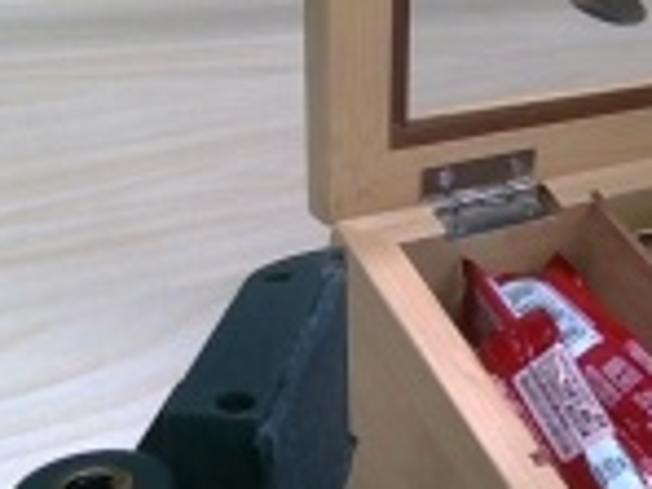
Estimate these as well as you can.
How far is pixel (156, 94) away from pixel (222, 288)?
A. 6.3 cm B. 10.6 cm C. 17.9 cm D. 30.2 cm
B. 10.6 cm
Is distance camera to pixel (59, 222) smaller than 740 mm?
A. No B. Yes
B. Yes
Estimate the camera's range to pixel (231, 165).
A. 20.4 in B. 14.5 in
B. 14.5 in
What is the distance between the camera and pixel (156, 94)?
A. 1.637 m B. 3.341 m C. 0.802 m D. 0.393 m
D. 0.393 m
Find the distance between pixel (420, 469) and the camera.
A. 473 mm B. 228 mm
B. 228 mm
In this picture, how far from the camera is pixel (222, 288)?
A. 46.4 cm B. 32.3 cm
B. 32.3 cm
